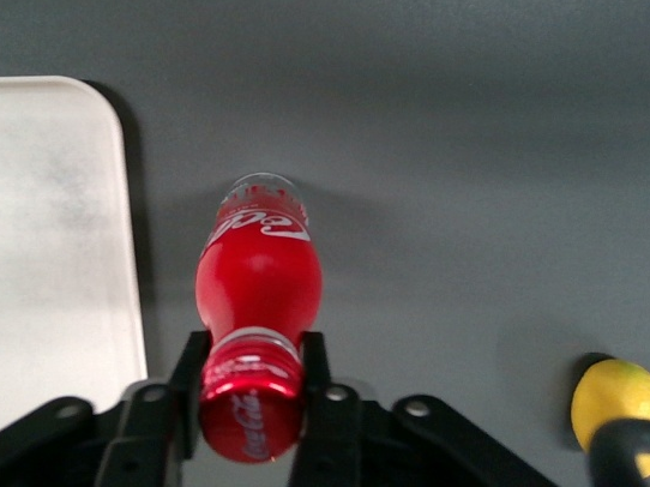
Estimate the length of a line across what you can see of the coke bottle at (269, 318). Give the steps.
True span ≈ 4.0 cm
Edges: (200, 318), (314, 318)
Span in the image = 314 − 200 = 114 px
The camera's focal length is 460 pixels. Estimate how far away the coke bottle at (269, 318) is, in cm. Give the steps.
Distance from the camera = focal length × true span / span in the image = 460 × 4.0 / 114 = 16.1 cm
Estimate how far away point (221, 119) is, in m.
0.264
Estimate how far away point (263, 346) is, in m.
0.120
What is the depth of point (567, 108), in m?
0.274
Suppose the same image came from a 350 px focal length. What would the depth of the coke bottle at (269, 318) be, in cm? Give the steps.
Distance from the camera = focal length × true span / span in the image = 350 × 4.0 / 114 = 12.3 cm
